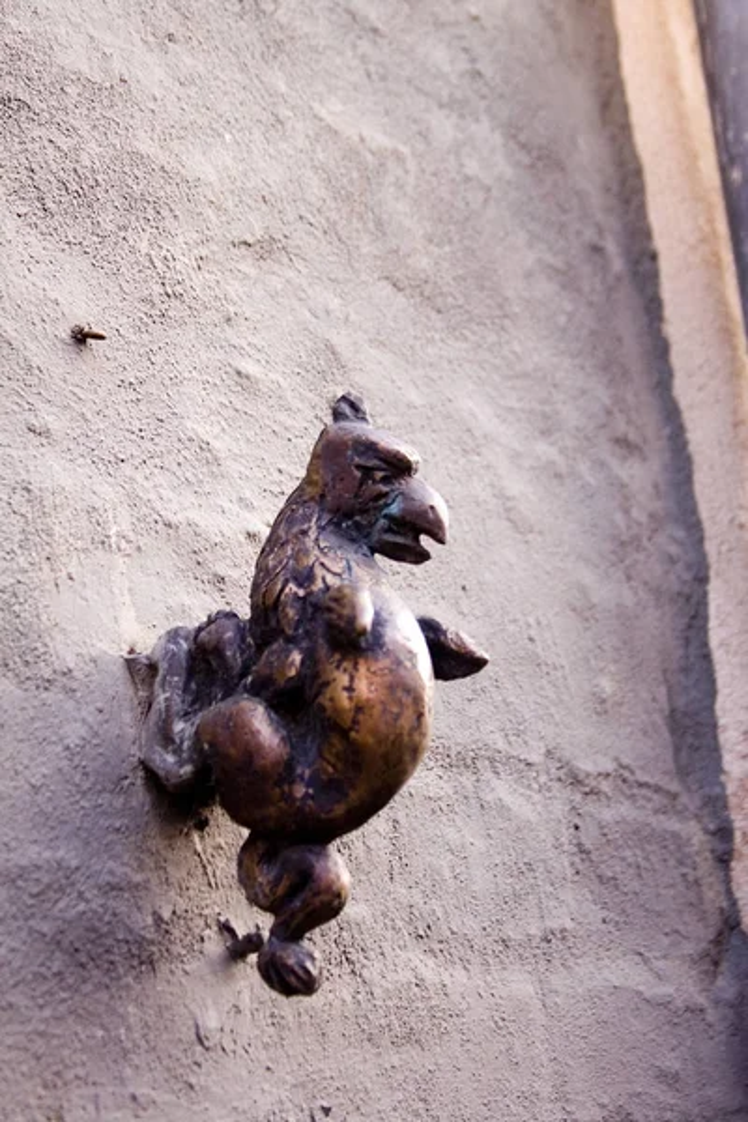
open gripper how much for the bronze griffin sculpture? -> approximately 0.082 m
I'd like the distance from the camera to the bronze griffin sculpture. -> approximately 0.561 m
